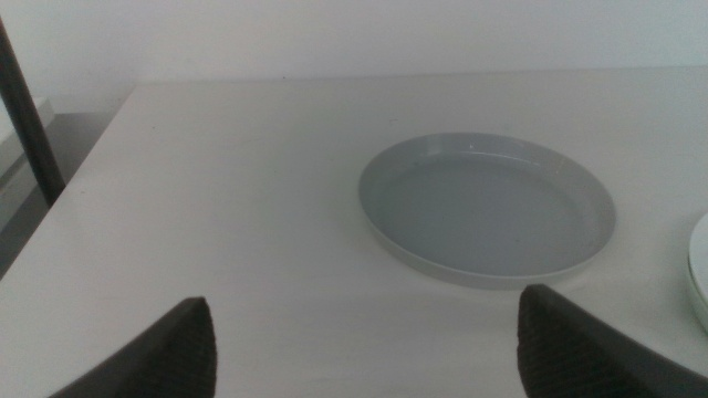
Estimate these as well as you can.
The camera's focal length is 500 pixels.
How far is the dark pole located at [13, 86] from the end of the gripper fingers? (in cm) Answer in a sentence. The distance separating the dark pole located at [13, 86] from the fingertips is 36.7 cm.
